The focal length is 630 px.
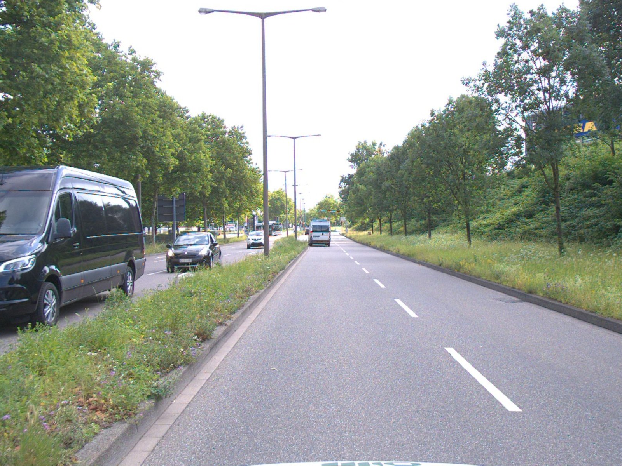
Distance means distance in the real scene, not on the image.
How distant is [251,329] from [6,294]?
398 centimetres

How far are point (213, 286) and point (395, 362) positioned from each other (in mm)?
5205

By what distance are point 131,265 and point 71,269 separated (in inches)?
121

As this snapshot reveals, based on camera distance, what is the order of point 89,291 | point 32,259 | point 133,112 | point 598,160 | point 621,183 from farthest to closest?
point 133,112, point 598,160, point 621,183, point 89,291, point 32,259

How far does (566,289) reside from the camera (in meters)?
13.2

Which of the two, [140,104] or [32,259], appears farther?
[140,104]

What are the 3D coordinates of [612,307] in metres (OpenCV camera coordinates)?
(5.24, 1.24, 10.70)

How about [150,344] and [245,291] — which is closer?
[150,344]

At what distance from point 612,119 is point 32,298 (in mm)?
24114

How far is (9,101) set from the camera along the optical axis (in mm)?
22056

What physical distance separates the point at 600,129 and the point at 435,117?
34.4ft

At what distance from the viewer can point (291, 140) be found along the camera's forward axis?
202 feet

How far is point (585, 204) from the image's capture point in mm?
32142

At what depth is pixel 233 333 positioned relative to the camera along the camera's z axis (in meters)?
9.27

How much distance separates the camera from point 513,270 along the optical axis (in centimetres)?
1744

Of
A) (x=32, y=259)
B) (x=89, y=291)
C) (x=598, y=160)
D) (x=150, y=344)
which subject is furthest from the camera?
(x=598, y=160)

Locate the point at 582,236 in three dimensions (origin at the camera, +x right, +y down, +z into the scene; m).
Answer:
(12.44, 0.17, 28.22)

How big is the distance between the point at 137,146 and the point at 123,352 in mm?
35538

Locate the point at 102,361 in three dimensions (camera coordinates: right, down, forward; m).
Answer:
(-1.92, 1.13, 5.90)

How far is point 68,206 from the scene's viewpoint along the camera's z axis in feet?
41.2

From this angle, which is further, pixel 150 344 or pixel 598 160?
pixel 598 160

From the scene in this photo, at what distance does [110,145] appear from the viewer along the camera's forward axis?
1478 inches

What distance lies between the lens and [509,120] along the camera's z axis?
74.8 feet
